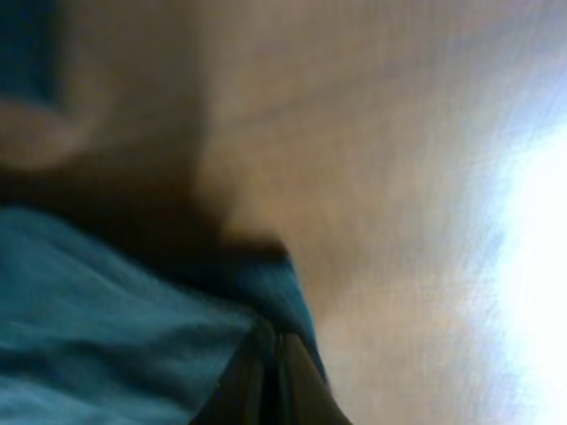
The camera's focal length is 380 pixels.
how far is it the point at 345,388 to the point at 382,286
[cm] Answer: Around 6.7 cm.
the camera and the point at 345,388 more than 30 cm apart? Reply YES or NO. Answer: NO
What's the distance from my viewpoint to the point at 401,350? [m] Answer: 0.172 m.
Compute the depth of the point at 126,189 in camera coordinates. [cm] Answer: Depth: 16.1 cm.
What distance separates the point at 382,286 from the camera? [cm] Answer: Roughly 15.8 cm.
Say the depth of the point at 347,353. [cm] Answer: The camera is 18.0 cm from the point at 347,353.
